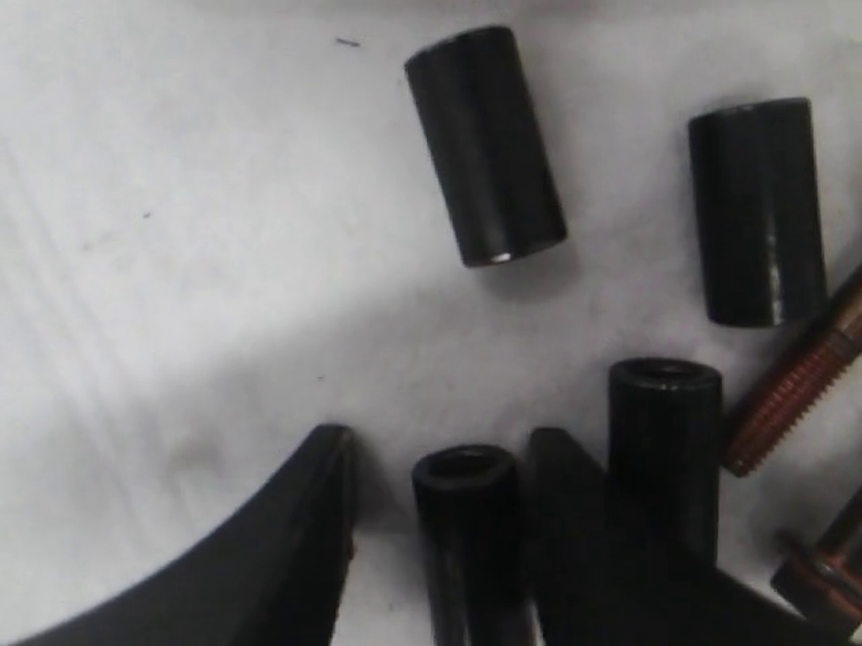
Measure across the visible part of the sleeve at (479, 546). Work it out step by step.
Physical span ≈ 1.6 cm
Edges: (425, 553), (524, 542)
Apparent span = sqrt((524 - 425)^2 + (553 - 542)^2) = 100 px
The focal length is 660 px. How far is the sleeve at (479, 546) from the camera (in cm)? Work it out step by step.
Distance from the camera = focal length * physical span / apparent span = 660 * 1.6 / 100 = 10.6 cm
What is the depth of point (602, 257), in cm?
10.9
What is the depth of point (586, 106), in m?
0.105
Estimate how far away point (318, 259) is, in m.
0.108
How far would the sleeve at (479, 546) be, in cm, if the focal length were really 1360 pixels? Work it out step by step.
Distance from the camera = focal length * physical span / apparent span = 1360 * 1.6 / 100 = 21.8 cm
